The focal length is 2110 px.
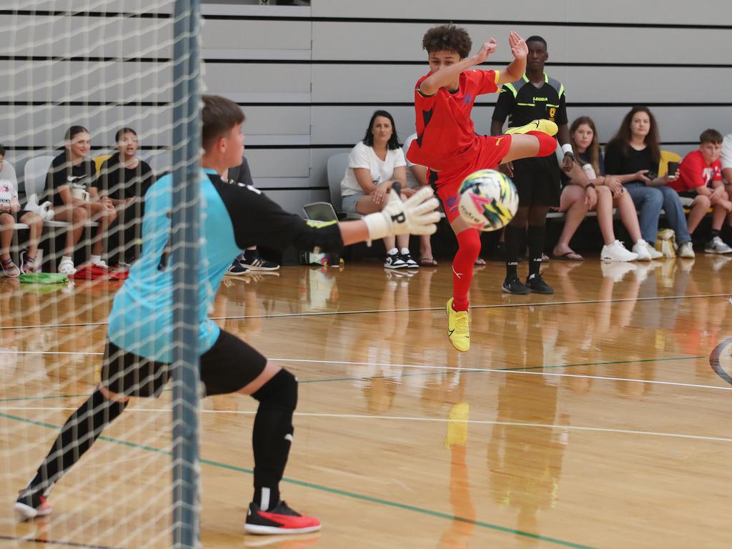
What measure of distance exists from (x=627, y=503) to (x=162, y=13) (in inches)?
450

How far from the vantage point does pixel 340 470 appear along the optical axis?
755 cm

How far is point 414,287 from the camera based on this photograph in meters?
16.8

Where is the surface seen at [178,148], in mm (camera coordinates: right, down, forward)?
(-446, -300, 5009)

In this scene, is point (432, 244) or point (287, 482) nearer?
point (287, 482)

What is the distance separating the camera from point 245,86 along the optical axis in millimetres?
19874

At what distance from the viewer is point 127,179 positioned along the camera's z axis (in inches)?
649

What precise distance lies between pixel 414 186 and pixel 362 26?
1738 millimetres

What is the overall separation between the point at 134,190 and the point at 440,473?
9417 mm

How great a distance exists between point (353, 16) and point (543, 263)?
3040 mm

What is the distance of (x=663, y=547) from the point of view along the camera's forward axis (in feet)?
20.2

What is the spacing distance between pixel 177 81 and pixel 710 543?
7.53 ft

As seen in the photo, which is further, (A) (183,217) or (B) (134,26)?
(B) (134,26)

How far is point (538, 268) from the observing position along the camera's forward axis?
1635cm

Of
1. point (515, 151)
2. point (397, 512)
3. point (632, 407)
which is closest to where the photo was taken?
point (397, 512)

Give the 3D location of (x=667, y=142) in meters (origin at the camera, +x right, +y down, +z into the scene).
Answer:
(3.35, -1.47, 23.40)

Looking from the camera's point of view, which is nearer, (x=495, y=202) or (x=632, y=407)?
(x=495, y=202)

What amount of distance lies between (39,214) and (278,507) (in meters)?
10.5

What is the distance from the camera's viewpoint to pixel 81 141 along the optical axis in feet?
52.0

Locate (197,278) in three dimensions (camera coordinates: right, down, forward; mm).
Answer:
(-401, 9, 5020)

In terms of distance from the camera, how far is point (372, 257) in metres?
20.6

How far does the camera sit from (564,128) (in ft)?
52.7

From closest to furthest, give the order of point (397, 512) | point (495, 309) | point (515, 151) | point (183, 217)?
point (183, 217) < point (397, 512) < point (515, 151) < point (495, 309)
